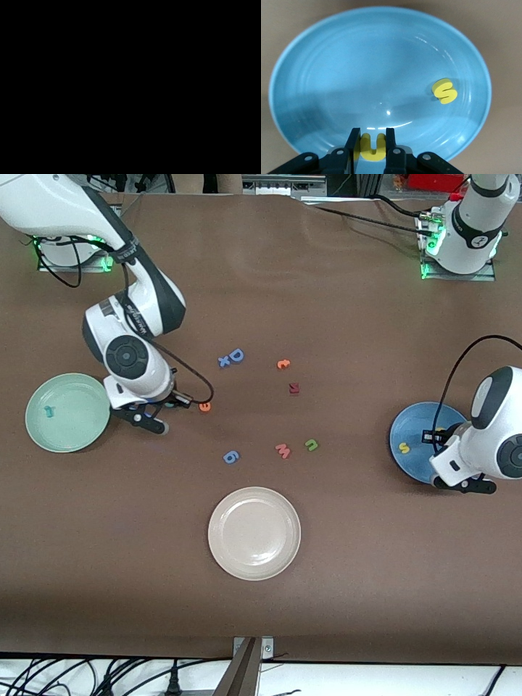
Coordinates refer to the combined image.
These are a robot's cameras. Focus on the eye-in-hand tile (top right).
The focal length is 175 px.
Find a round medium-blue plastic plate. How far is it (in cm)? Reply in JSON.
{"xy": [350, 74], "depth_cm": 16.2}
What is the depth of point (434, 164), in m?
0.102
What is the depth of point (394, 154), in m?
0.114
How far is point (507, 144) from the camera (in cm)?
22.4
